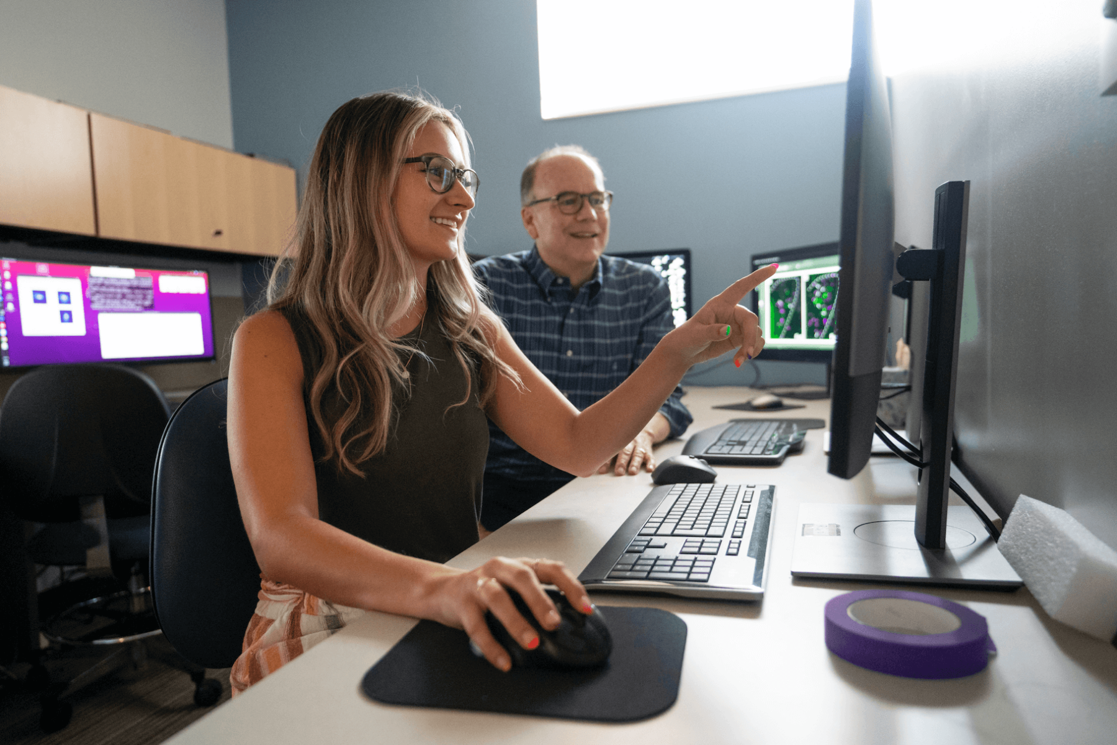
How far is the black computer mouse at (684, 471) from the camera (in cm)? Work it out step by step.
Edge pixels: (652, 474), (716, 472)
Real span ≈ 9.8 cm
Apparent span = √((716 − 652)² + (474 − 472)²) = 64 px
Focal length ≈ 680 px
Distance from the camera = focal length × real span / apparent span = 680 × 9.8 / 64 = 104.1 cm
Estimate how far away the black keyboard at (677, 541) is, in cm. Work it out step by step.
Edge pixels: (579, 575), (765, 586)
Real span ≈ 19.4 cm
Apparent span = √((765 − 579)² + (586 − 575)²) = 186 px
Distance from the camera = focal length × real span / apparent span = 680 × 19.4 / 186 = 70.9 cm
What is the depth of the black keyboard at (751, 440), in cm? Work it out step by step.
Edge pixels: (687, 441), (801, 444)
Real span ≈ 21.8 cm
Apparent span = √((801 − 687)² + (444 − 441)²) = 114 px
Distance from the camera = focal length × real span / apparent span = 680 × 21.8 / 114 = 130.0 cm
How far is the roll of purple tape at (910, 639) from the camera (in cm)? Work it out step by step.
Edge pixels: (825, 628), (994, 644)
Real span ≈ 11.9 cm
Apparent span = √((994 − 825)² + (644 − 628)²) = 170 px
Distance from the camera = focal length × real span / apparent span = 680 × 11.9 / 170 = 47.6 cm
